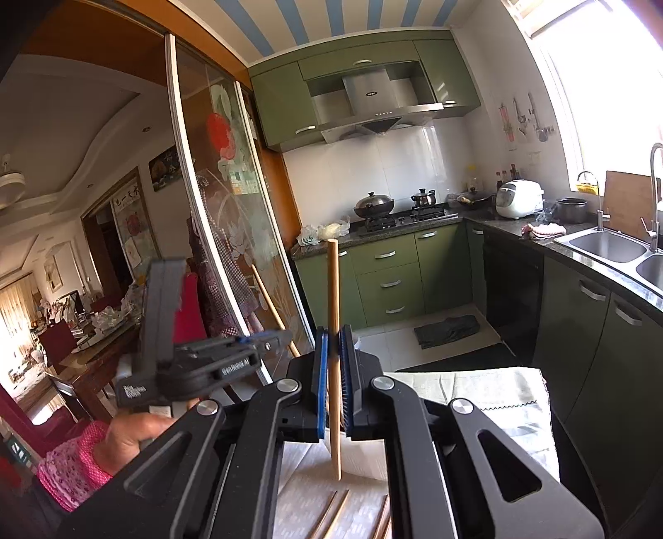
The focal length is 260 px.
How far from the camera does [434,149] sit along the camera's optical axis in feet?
6.431

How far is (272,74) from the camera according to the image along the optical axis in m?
1.521

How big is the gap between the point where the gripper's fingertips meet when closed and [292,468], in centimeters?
41.8

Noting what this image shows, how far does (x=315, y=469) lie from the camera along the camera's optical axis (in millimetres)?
366

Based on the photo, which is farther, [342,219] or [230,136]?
[342,219]

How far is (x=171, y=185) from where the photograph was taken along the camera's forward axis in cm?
229.9

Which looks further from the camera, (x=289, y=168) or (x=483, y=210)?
(x=289, y=168)

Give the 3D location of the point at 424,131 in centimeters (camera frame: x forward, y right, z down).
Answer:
(191.6, 85.1, -127.6)

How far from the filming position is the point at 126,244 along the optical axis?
2.670m

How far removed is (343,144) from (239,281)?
1590 millimetres

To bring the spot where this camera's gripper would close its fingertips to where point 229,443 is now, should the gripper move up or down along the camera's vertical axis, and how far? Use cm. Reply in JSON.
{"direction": "down", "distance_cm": 1.9}

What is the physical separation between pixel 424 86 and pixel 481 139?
0.664m

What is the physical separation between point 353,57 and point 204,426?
2200 millimetres

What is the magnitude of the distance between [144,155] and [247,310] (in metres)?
2.577

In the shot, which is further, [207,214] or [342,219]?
[342,219]

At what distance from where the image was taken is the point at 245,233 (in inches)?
49.32

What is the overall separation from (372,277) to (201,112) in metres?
1.526

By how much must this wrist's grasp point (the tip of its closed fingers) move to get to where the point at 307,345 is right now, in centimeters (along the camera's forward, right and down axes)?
(170.7, -16.4, 49.2)

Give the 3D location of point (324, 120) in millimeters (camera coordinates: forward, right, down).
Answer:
(1953, -41, -1340)

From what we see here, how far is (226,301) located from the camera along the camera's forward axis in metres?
0.959

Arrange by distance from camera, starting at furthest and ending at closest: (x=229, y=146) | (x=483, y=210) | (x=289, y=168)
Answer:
(x=289, y=168) > (x=483, y=210) > (x=229, y=146)

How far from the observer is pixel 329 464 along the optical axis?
37.1cm

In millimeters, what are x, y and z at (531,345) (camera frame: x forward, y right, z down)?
(954, 1025, 360)

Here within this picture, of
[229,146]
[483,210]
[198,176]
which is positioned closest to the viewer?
[198,176]

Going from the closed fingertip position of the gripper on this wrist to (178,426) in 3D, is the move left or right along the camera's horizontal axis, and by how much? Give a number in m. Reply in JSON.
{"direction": "left", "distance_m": 0.048}

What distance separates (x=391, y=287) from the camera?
185.2 cm

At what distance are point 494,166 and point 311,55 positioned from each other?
1.710 meters
